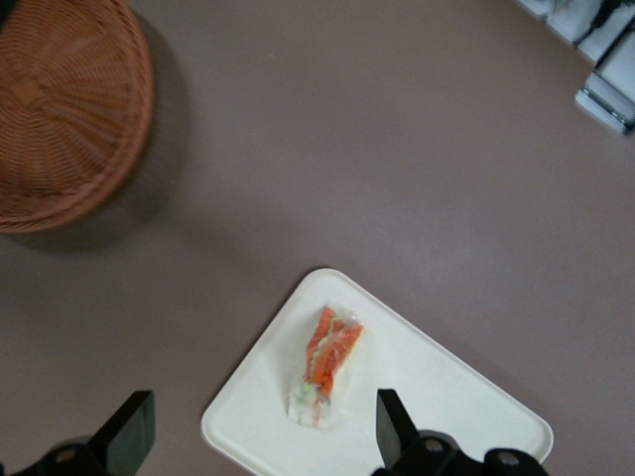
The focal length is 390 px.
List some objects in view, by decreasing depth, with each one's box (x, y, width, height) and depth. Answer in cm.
- white rectangular tray: [201, 269, 352, 207], 46.6 cm
- plastic wrapped sandwich: [289, 306, 74, 123], 46.2 cm
- brown wicker basket: [0, 0, 154, 233], 41.1 cm

